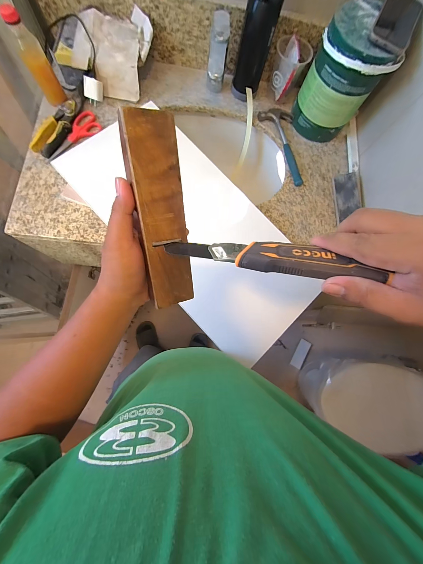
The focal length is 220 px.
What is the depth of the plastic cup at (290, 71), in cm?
61.8
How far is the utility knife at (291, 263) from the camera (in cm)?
20.9
